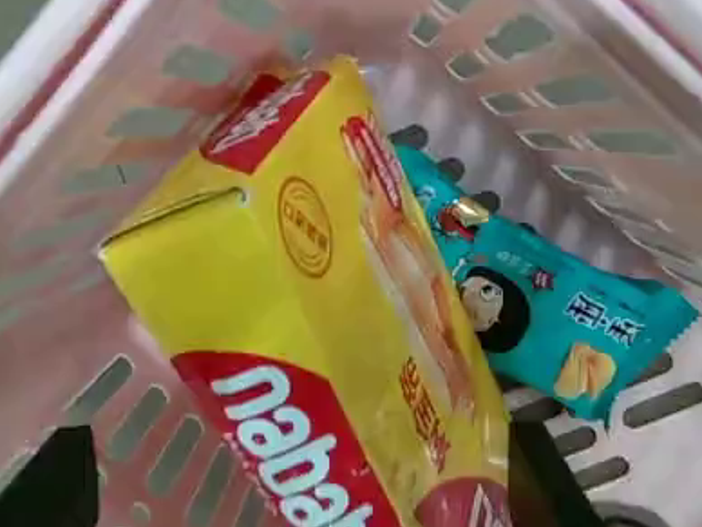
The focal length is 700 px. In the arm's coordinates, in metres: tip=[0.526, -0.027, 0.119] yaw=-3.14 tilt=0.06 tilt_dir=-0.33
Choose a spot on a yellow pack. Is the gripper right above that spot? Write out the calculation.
Yellow pack: pixel (281, 268)
Going straight down, the gripper lands at: (307, 427)
Gap right in the picture ≈ -0.003 m
Gap up in the picture ≈ 0.039 m
Picture right, in the arm's axes = (cos(yaw), sin(yaw)) = (cos(-3.14), sin(-3.14)) = (-1.000, -0.002)
Picture up, in the arm's axes = (-sin(yaw), cos(yaw)) = (0.002, -1.000)
Move = gap right × picture right + gap up × picture up = -0.003 × (-1.000, -0.002) + 0.039 × (0.002, -1.000) = (0.003, -0.039) m
New position = tip + move = (0.526, -0.027) + (0.003, -0.039) = (0.529, -0.066) m
Length of the move = √(0.003² + (-0.039)²) = 0.039 m
Lined up (within 0.02 m)? 0.039 ≥ 0.02, so no
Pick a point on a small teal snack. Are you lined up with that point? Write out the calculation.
Small teal snack: pixel (570, 328)
Going straight down, the gripper lands at: (307, 427)
Gap right in the picture ≈ 0.078 m
Gap up in the picture ≈ -0.001 m
Picture right, in the arm's axes = (cos(yaw), sin(yaw)) = (cos(-3.14), sin(-3.14)) = (-1.000, -0.002)
Picture up, in the arm's axes = (-sin(yaw), cos(yaw)) = (0.002, -1.000)
Move = gap right × picture right + gap up × picture up = 0.078 × (-1.000, -0.002) + (-0.001) × (0.002, -1.000) = (-0.078, 0.001) m
New position = tip + move = (0.526, -0.027) + (-0.078, 0.001) = (0.448, -0.026) m
Length of the move = √((-0.078)² + 0.001²) = 0.078 m
Lined up (within 0.02 m)? 0.078 ≥ 0.02, so no
